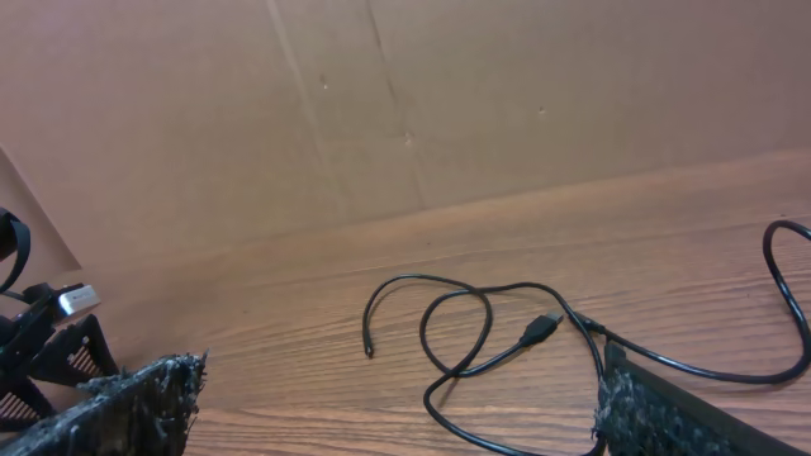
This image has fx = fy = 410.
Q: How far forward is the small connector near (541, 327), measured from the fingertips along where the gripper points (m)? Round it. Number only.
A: 0.21
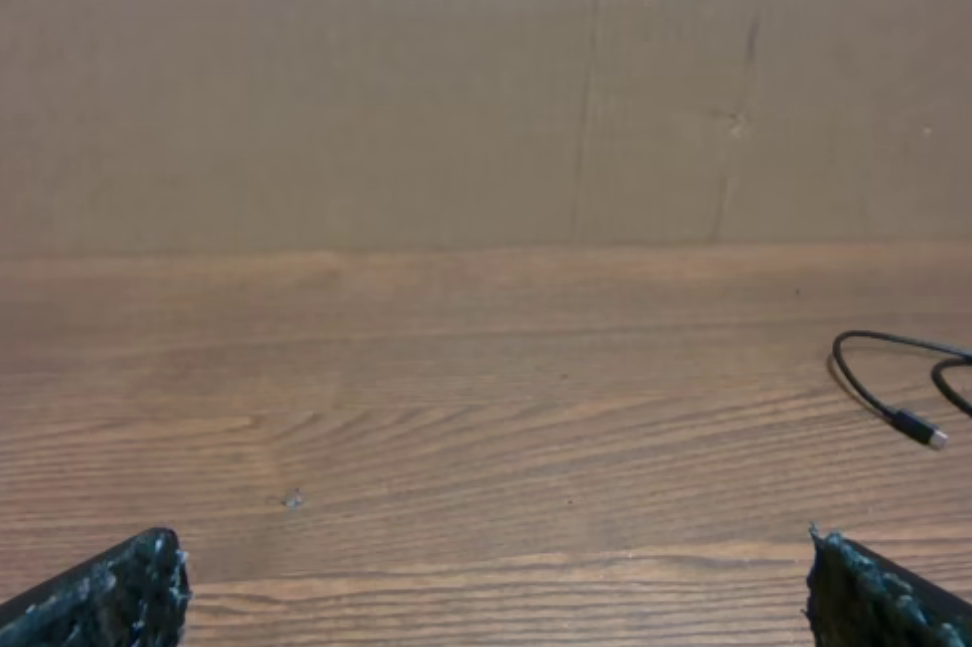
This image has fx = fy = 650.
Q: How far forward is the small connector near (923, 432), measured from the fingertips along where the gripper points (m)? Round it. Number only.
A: 0.25
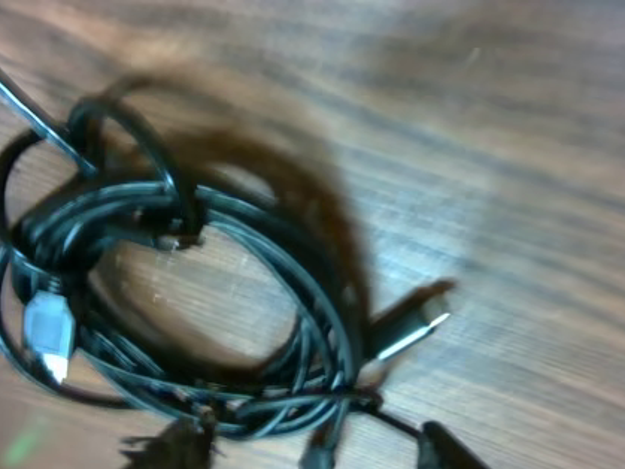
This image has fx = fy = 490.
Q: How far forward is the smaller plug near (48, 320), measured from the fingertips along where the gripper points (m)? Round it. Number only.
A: 0.06
